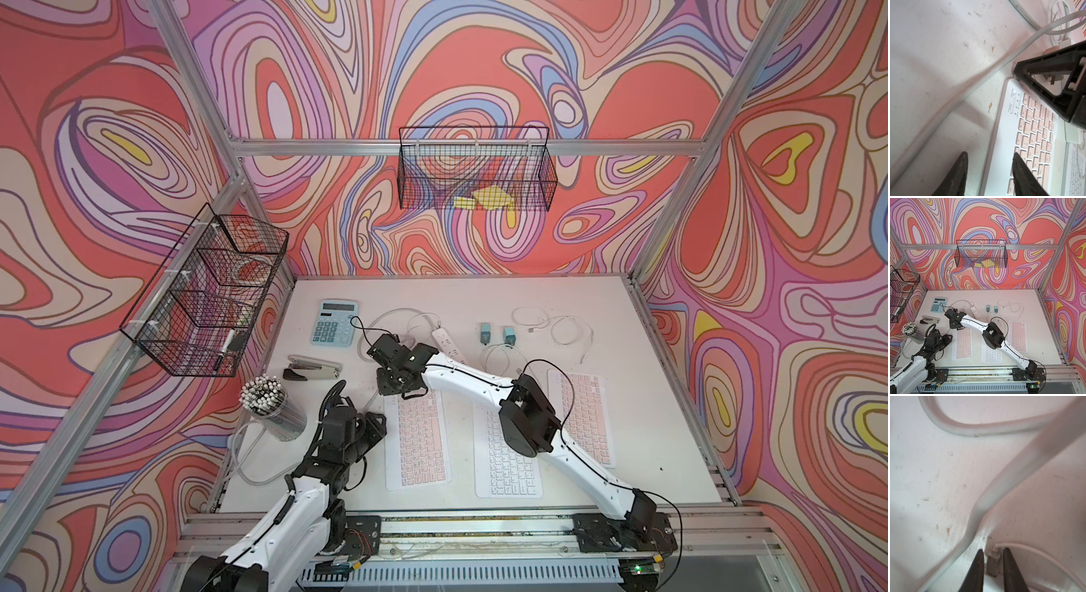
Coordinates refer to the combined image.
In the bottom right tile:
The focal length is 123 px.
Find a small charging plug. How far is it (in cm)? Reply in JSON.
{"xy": [993, 563], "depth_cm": 9.8}
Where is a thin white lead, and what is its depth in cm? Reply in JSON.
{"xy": [1036, 549], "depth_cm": 9.1}
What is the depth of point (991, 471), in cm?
9.5
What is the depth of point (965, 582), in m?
0.064
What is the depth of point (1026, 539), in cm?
9.2
